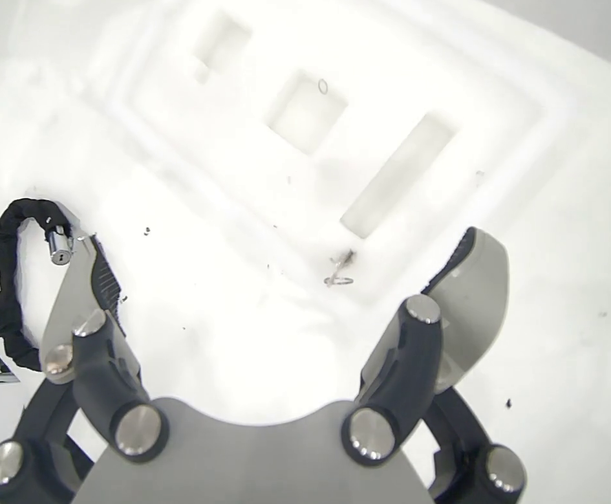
Question: Please tell me the depth of the small key at (341, 272) as seen from the camera. Give it in millimetres. Use a full sentence.
Answer: From the lens, the small key at (341, 272) is about 240 mm away.

Question: Please give distance of the small key at (341, 272) from point (343, 135). Give it in millimetres. Use a full sentence.
Answer: The straight-line distance between the small key at (341, 272) and point (343, 135) is 103 mm.

Question: How far is point (573, 255) from where the picture was taken, in millimetres? Use a full sentence.
Answer: Measured from the camera, point (573, 255) is 239 mm away.

Question: Camera distance of point (343, 135), in millimetres? Use a full sentence.
Answer: Relative to the camera, point (343, 135) sits at a depth of 230 mm.

Question: Depth-wise, point (315, 62) or point (333, 369): which comes first? Use a full sentence.
Answer: Comparing how far point (315, 62) and point (333, 369) are from the camera, the nearer is point (315, 62).

Question: depth check: point (112, 143) vs point (399, 172), which is farther
Use a full sentence.
Answer: Of the pair point (112, 143) and point (399, 172), the one farther out is point (112, 143).

Question: Looking at this photo, what's the depth of point (353, 336), in millimetres? Use a full sentence.
Answer: From the lens, point (353, 336) is about 280 mm away.

